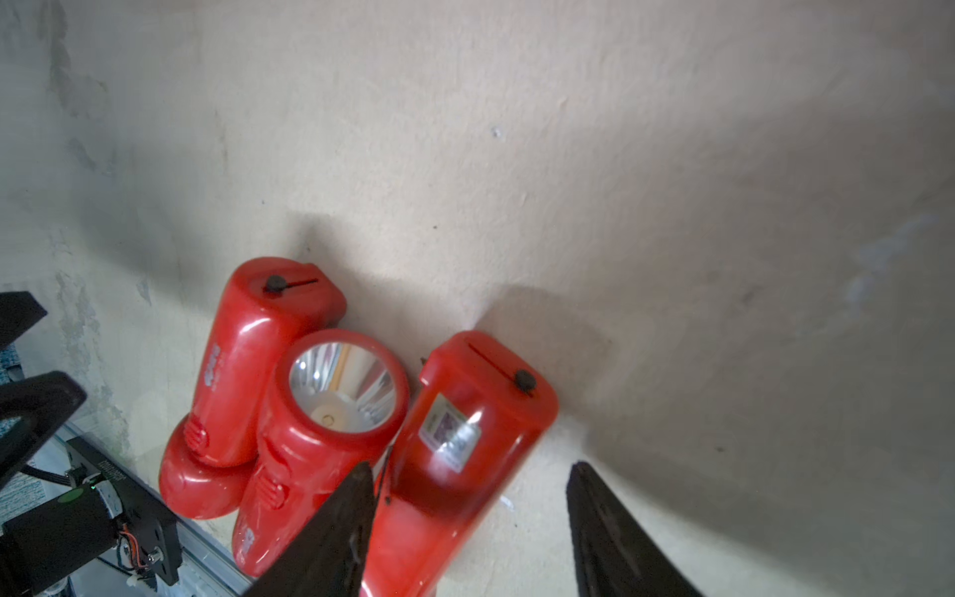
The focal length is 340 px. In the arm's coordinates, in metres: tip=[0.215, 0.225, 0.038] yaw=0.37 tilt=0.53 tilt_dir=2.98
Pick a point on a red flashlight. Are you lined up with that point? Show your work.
Red flashlight: pixel (482, 413)
Where the gripper would land: (473, 487)
Error right in the image ≈ 0.005 m
Error up in the image ≈ 0.024 m
Image right, in the arm's axes = (cos(yaw), sin(yaw)) = (cos(0.37), sin(0.37)) = (0.932, 0.362)
Image up, in the arm's axes = (-sin(yaw), cos(yaw)) = (-0.362, 0.932)
Move = error right · image right + error up · image up = 0.005 · (0.932, 0.362) + 0.024 · (-0.362, 0.932) = (-0.004, 0.024) m
New position = tip + move = (0.215, 0.225) + (-0.004, 0.024) = (0.211, 0.249) m
Distance to move = √((-0.004)² + 0.024²) = 0.024 m
Lined up (within 0.02 m)? 0.024 ≥ 0.02, so no
